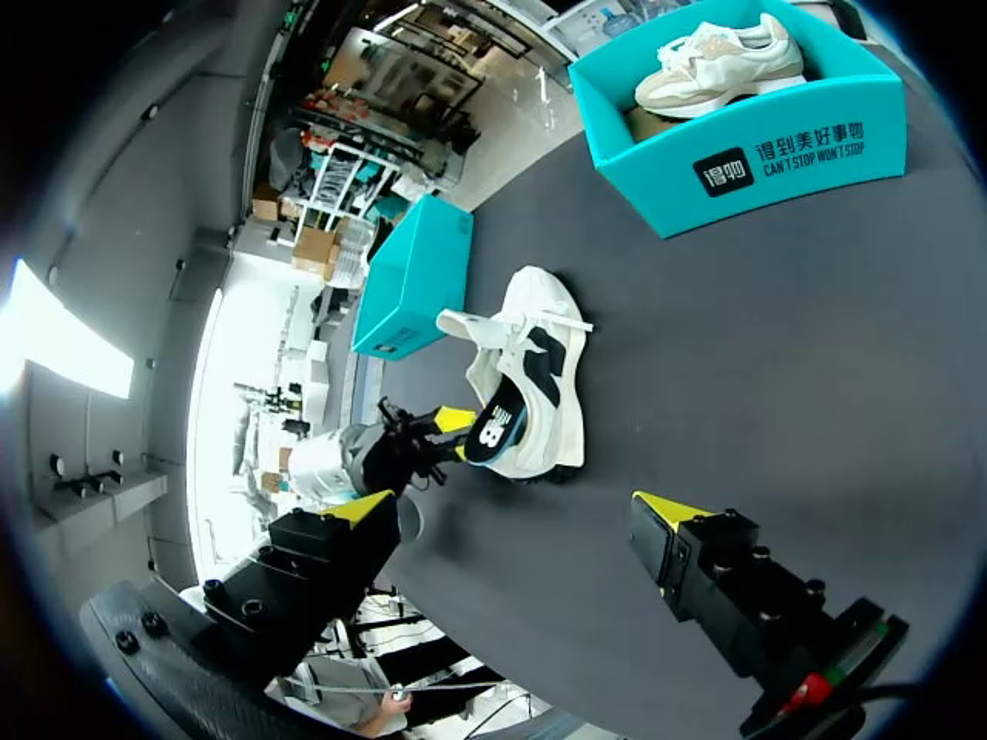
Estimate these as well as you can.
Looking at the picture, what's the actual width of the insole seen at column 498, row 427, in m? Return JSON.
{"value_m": 0.047}
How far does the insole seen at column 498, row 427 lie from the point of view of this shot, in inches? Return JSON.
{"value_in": 13.2}
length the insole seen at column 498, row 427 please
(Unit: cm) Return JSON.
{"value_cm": 9.1}
